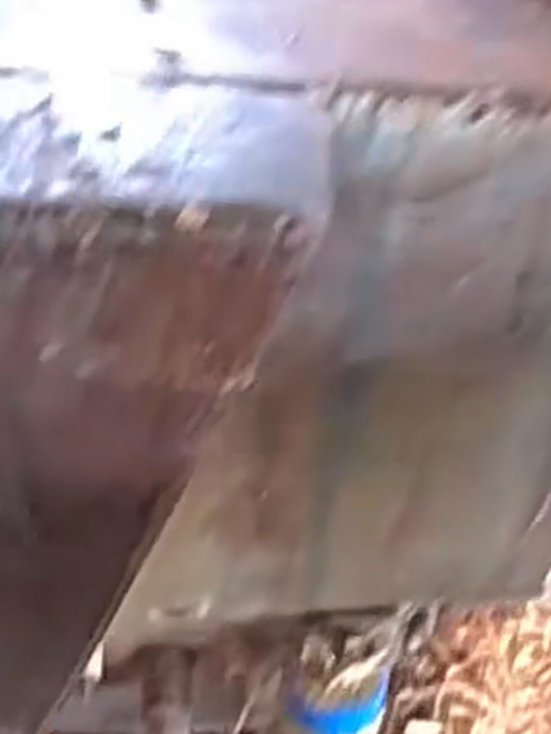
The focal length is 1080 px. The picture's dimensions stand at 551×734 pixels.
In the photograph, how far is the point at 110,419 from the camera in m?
0.23

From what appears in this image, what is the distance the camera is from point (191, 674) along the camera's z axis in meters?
0.54

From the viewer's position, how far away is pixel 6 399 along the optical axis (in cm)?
22.5

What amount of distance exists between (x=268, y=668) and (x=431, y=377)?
0.27 meters

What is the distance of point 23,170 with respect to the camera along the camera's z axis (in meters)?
0.20

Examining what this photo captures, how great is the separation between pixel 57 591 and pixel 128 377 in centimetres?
7.6

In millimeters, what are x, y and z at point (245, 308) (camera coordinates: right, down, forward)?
(-6, -11, 214)

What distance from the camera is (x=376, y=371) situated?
292mm

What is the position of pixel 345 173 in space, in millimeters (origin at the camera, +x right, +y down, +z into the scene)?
(16, -43, 246)

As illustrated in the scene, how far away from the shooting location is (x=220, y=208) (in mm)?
202

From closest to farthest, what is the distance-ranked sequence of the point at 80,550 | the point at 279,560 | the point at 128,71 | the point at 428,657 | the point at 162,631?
1. the point at 128,71
2. the point at 80,550
3. the point at 279,560
4. the point at 162,631
5. the point at 428,657

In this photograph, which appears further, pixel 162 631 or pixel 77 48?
pixel 162 631

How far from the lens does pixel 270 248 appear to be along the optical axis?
205mm

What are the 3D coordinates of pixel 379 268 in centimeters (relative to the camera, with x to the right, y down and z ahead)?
(2.6, -2.4, 26.5)

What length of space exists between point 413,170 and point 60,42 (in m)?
0.08

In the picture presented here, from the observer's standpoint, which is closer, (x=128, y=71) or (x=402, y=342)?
(x=128, y=71)

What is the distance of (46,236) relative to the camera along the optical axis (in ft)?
0.65

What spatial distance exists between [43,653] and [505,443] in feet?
0.48

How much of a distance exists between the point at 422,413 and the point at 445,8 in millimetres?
109

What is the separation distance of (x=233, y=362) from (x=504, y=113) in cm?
8.1

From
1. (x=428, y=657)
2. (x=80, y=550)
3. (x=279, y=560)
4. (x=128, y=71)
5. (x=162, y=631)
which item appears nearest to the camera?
(x=128, y=71)

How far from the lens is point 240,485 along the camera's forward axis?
1.067ft

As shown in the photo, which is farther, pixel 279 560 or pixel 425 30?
pixel 279 560
